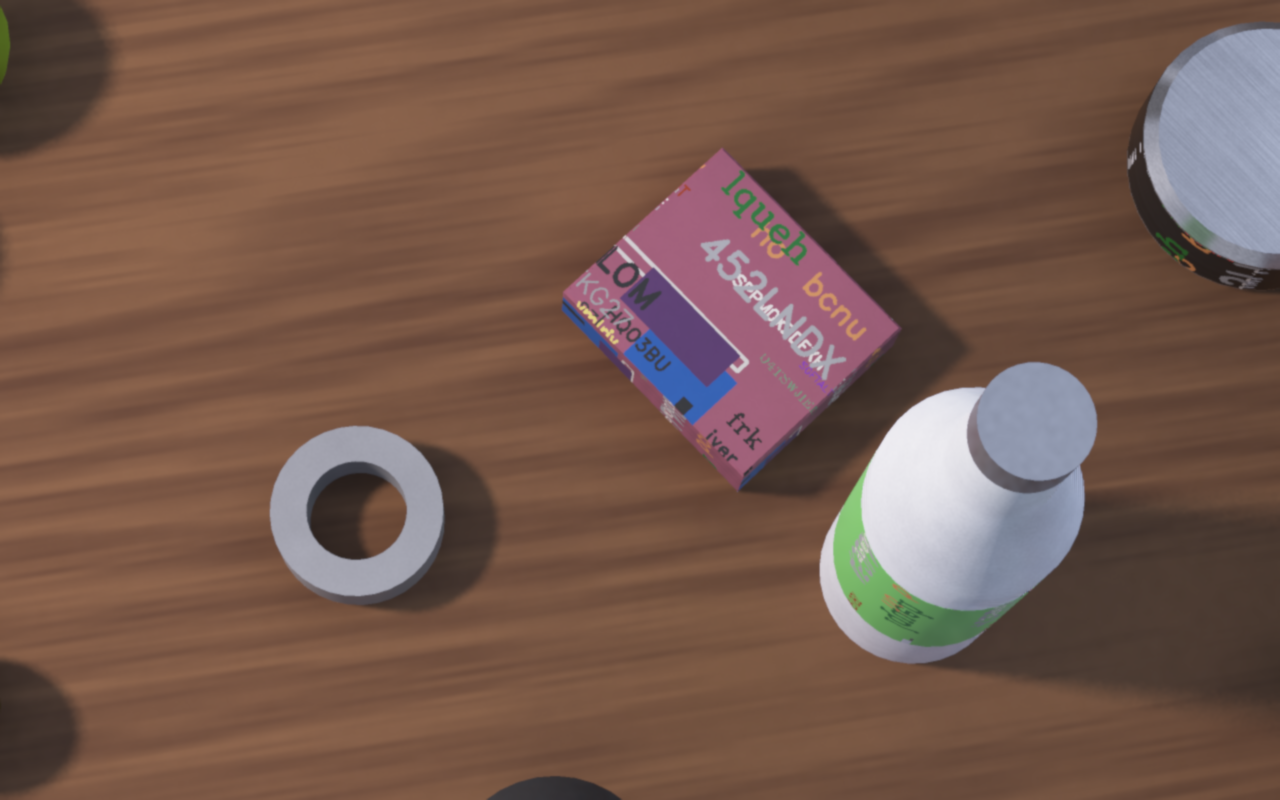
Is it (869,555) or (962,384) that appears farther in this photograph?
(962,384)

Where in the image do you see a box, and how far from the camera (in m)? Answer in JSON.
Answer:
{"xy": [729, 318], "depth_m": 0.928}

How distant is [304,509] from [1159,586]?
0.279 metres

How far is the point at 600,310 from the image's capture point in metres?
0.927

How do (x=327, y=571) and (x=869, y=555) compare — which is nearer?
(x=869, y=555)

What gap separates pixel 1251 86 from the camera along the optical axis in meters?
0.943

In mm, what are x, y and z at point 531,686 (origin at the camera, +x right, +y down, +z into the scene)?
(-35, 92, 925)

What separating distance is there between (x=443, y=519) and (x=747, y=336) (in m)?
0.114

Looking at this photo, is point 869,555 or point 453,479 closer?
point 869,555

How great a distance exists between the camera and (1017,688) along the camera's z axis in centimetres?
93.1

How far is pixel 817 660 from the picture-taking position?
3.053ft

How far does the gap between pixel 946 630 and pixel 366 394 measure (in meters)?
0.212

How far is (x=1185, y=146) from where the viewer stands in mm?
938

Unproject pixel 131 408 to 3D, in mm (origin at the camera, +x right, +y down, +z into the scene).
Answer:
(-166, 3, 939)

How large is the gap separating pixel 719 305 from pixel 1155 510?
0.524 ft

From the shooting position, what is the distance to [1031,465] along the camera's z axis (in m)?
0.711

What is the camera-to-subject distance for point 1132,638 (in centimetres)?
93.7

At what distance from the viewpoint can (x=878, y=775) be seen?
92.3 cm
